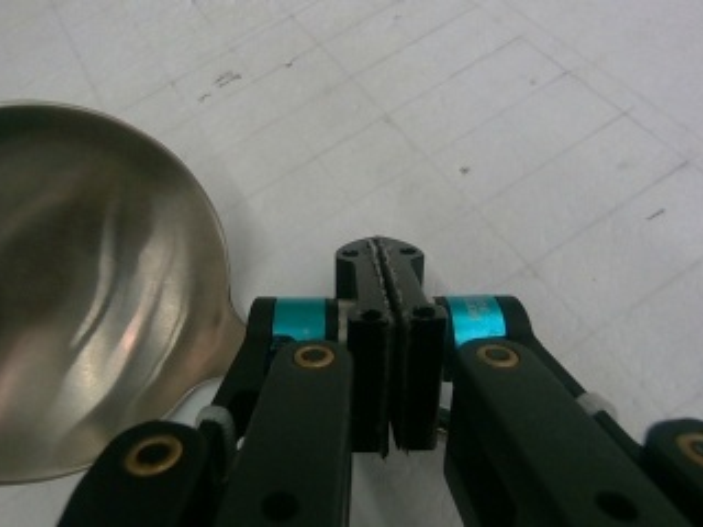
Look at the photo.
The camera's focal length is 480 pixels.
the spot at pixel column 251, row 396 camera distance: 2.8 inches
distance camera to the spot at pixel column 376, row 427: 3.0 inches
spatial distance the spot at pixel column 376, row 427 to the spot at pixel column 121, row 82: 5.7 inches
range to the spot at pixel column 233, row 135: 5.5 inches
